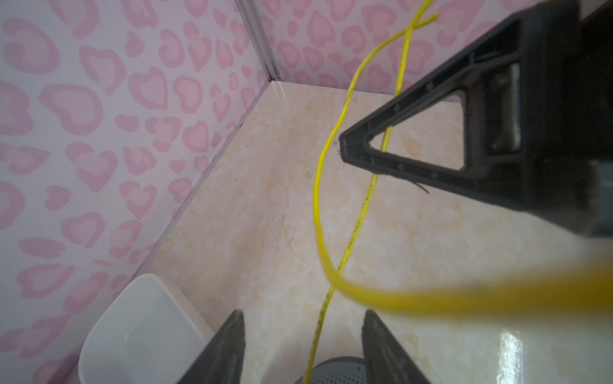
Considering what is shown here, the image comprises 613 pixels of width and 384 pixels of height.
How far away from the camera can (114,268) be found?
0.447m

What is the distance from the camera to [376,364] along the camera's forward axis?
0.252 ft

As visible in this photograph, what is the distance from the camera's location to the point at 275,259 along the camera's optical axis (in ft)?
1.331

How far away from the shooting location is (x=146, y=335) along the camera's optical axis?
1.304ft

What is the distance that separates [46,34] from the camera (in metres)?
0.301

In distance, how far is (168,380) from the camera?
0.356 meters

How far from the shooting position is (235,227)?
1.498ft

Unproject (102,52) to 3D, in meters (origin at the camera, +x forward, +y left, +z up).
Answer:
(0.355, 0.328, 0.209)

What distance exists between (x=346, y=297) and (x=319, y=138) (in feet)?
1.025

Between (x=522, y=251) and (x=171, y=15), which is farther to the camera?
(x=171, y=15)

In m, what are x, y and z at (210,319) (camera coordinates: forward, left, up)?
(0.385, 0.167, -0.208)

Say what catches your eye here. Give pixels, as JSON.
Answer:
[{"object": "yellow wire", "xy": [315, 337]}]

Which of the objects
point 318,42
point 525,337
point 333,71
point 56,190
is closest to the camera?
point 525,337

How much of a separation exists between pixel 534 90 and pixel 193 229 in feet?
1.724

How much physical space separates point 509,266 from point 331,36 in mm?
541

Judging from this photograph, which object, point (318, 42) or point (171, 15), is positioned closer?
point (171, 15)

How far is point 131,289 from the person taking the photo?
38.1 centimetres

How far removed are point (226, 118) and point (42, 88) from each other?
330mm
